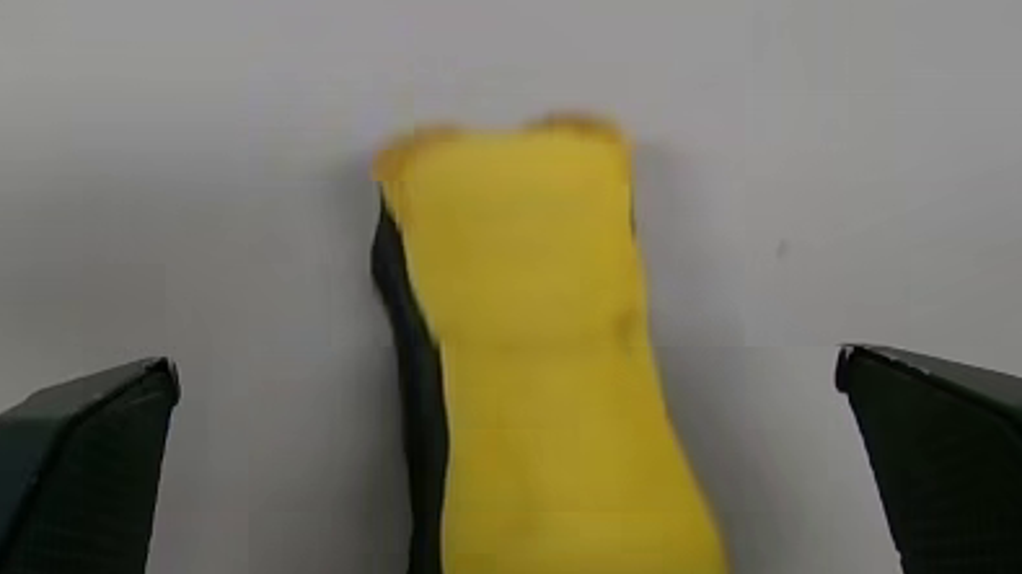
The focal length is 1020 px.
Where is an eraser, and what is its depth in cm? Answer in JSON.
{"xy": [547, 389], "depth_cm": 13.8}
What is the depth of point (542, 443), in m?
0.13
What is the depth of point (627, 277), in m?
0.15
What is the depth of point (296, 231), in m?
0.17
